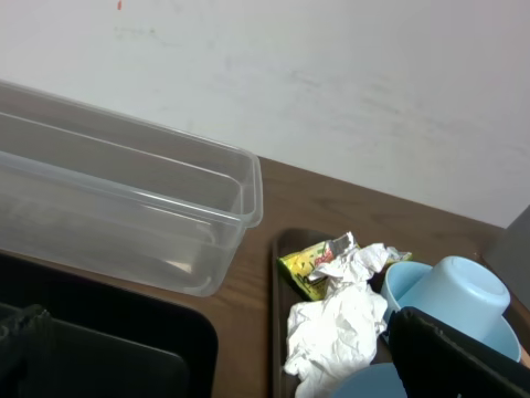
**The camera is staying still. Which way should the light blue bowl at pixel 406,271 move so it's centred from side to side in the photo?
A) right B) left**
B) left

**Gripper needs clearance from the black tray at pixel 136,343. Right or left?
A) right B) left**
A) right

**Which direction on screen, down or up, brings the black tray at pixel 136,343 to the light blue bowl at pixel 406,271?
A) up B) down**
A) up

